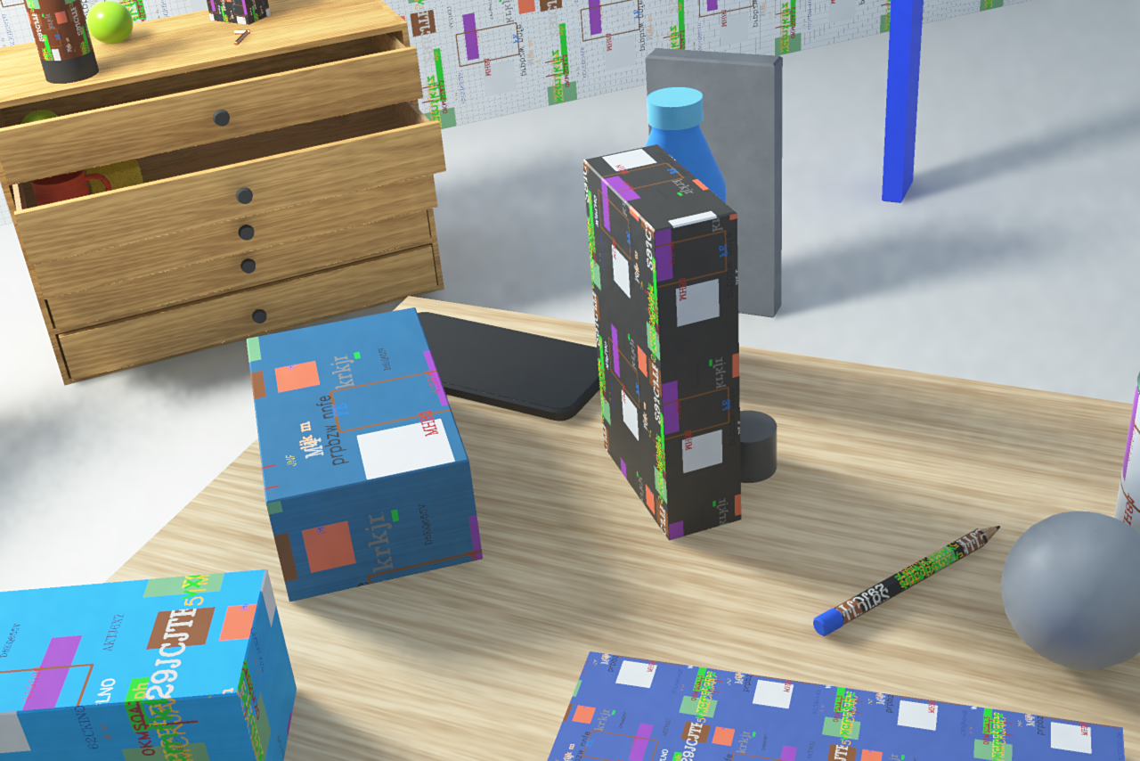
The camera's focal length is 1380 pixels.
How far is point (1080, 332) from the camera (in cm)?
241.7
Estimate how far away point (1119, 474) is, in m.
0.710
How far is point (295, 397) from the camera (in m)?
0.718
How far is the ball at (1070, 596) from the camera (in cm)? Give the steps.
Real size ≈ 6.4 cm
Edge pixels: (1070, 511), (1070, 666)
Apparent size = 666 - 511 = 155 px
Distance from the camera = focal length · real size / apparent size = 1380 · 6.4 / 155 = 57.0 cm
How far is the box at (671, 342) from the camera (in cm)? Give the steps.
Real size ≈ 19.3 cm
Edge pixels: (656, 144), (686, 534)
Apparent size = √((686 - 656)² + (534 - 144)²) = 391 px
Distance from the camera = focal length · real size / apparent size = 1380 · 19.3 / 391 = 68.1 cm
